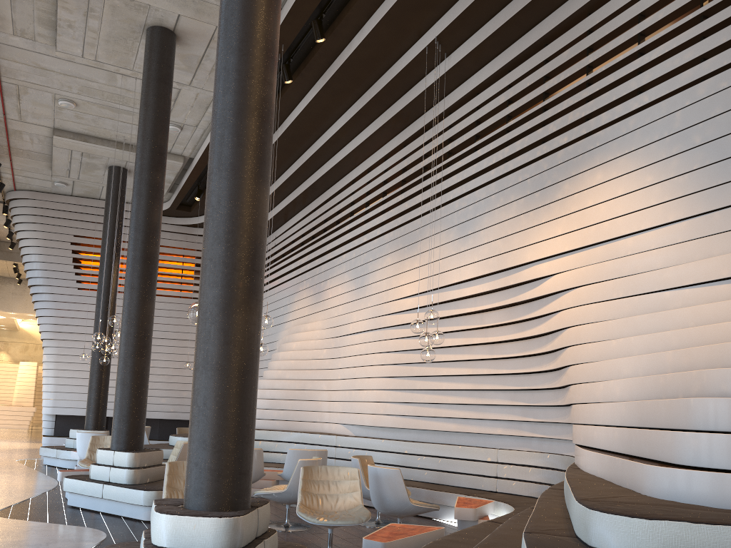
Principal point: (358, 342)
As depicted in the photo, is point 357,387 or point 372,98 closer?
point 372,98

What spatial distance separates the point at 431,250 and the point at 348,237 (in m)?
2.72

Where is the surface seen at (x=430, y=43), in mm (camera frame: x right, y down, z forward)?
(848, -3485, 7352)

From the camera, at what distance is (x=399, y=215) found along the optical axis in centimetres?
917

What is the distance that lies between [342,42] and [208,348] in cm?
595

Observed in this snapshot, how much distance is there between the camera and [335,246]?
11030 millimetres

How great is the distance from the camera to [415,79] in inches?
321

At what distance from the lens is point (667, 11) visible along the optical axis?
5246 mm

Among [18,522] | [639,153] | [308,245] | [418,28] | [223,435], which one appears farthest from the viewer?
[308,245]

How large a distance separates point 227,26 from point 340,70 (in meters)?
4.93

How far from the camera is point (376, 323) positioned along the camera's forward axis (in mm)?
9359

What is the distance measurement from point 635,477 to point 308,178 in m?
9.41

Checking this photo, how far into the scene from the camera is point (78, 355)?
15357mm

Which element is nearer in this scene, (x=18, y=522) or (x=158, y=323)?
(x=18, y=522)

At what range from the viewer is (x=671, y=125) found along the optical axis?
505 centimetres

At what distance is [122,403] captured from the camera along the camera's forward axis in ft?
24.3

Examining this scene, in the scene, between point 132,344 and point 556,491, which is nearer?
point 556,491

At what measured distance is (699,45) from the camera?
489 centimetres

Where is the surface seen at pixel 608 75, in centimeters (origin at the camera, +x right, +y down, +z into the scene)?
(227, -241, 570)

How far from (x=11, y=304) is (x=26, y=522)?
22.4 metres

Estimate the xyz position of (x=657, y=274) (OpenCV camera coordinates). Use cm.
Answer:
(239, -54, 502)

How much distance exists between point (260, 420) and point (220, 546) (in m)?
7.86

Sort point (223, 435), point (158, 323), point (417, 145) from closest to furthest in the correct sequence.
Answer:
point (223, 435) → point (417, 145) → point (158, 323)
